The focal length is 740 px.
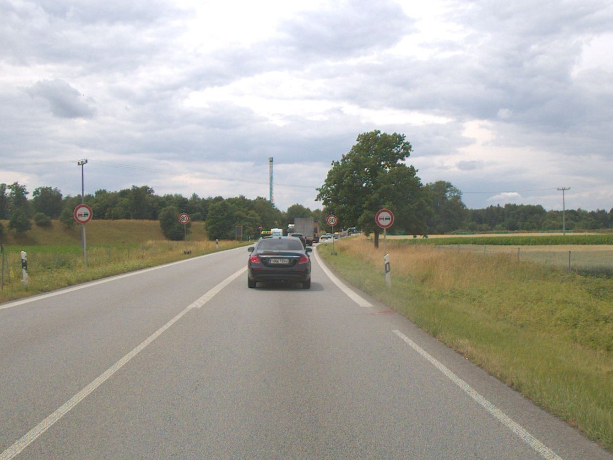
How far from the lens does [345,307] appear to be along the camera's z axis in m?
15.5

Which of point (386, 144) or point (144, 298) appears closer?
point (144, 298)

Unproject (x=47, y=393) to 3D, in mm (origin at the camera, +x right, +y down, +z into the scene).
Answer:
(-2456, 1477, 6951)

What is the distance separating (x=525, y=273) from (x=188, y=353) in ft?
63.0

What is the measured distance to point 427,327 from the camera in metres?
12.0

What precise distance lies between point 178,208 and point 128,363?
4479 cm

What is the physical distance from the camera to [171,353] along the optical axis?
9.50 m

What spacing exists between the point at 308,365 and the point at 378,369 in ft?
2.67

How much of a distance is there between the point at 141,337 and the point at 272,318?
125 inches

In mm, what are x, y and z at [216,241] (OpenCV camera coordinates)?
(-8463, 1013, 69015)

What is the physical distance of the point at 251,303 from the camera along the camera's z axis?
16.4 metres

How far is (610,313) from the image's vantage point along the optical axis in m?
15.6

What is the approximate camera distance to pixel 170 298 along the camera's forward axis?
17665mm

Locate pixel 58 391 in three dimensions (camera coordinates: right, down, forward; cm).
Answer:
(-240, 148, 711)

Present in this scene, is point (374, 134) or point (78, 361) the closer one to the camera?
point (78, 361)

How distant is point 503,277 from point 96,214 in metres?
16.1

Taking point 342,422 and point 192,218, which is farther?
point 192,218

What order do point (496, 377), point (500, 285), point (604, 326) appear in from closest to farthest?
1. point (496, 377)
2. point (604, 326)
3. point (500, 285)

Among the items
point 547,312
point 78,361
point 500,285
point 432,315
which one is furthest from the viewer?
point 500,285

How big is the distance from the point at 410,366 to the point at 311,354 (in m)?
1.37

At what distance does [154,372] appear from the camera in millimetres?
8076

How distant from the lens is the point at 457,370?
8.42 meters

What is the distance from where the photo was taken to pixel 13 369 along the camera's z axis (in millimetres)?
8206
